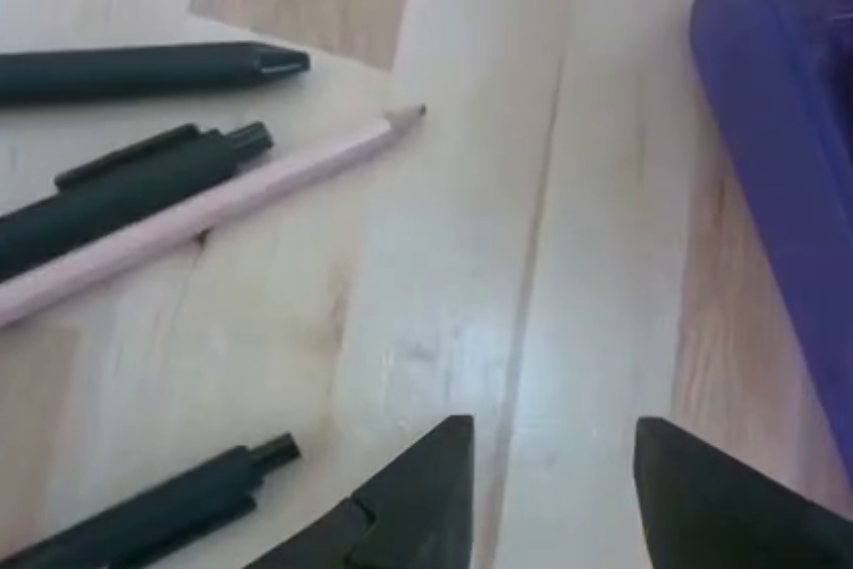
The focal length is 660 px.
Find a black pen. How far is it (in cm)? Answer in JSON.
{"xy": [201, 499], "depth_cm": 13.2}
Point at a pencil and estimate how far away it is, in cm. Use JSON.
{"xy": [148, 239], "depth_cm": 13.5}
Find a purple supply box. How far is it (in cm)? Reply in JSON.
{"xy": [779, 7], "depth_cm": 15.4}
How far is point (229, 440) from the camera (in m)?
0.14
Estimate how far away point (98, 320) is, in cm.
13.5
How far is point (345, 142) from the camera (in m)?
0.15
